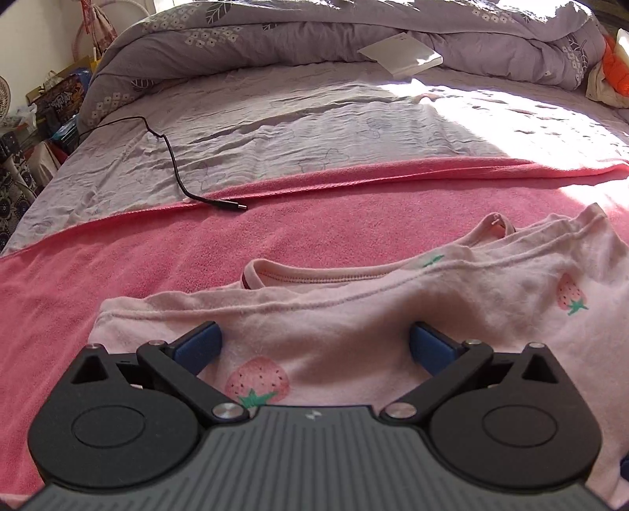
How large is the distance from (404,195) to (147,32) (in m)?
0.799

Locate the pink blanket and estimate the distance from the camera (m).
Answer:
(157, 256), 0.207 m

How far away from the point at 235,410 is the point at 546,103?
2.543 feet

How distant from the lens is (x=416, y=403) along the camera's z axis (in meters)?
0.062

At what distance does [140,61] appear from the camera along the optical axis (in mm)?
536

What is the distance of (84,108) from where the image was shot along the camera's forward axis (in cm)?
54.5

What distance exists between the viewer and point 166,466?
4.0cm

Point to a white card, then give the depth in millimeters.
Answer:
[400, 54], 502 millimeters

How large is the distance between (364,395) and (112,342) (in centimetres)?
13.3

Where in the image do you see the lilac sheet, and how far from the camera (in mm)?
(274, 117), 366 mm

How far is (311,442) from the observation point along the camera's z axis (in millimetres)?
51

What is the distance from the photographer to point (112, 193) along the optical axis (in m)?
0.300

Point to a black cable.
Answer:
[177, 173]

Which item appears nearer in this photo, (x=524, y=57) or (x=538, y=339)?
(x=538, y=339)

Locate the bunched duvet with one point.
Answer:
[314,28]

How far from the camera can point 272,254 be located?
0.200 m

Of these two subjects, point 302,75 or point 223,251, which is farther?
point 302,75

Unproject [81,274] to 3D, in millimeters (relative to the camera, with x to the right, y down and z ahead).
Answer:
(-212, 17, 203)

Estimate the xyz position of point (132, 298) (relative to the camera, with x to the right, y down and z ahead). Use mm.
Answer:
(-111, 26, 152)

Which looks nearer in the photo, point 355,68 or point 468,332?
point 468,332

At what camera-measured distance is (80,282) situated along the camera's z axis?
19.7 cm

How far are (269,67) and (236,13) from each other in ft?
0.581

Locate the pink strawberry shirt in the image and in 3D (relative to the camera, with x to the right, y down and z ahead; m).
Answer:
(354, 314), at (0.018, 0.029, 0.140)
